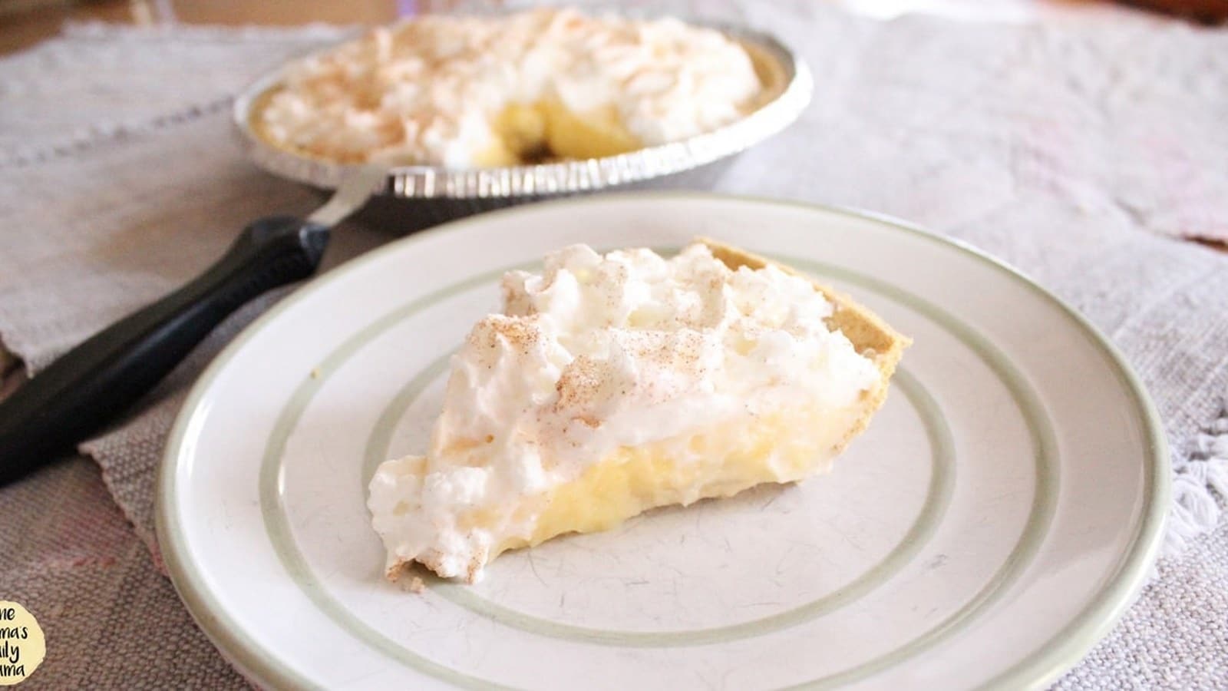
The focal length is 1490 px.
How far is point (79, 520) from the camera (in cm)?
40.5
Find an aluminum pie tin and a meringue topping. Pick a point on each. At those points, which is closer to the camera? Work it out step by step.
Aluminum pie tin: pixel (558, 173), depth ≈ 48.7 cm
Meringue topping: pixel (506, 71), depth ≈ 54.0 cm
Comparison: 48.7 < 54.0
Closer: aluminum pie tin
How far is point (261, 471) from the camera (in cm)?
38.1
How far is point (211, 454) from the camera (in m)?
0.382
